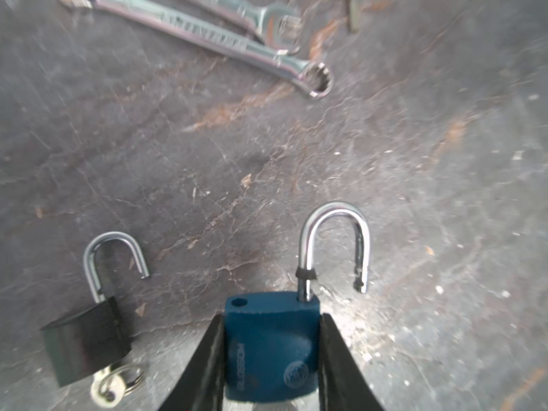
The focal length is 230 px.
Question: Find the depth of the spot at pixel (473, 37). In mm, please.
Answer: 172 millimetres

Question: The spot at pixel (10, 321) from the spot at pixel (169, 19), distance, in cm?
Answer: 17.2 centimetres

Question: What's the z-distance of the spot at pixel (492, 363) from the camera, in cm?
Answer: 16.3 centimetres

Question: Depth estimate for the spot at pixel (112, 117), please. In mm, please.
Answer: 127 millimetres

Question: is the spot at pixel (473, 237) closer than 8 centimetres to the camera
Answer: no

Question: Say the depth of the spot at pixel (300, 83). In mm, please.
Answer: 140 millimetres

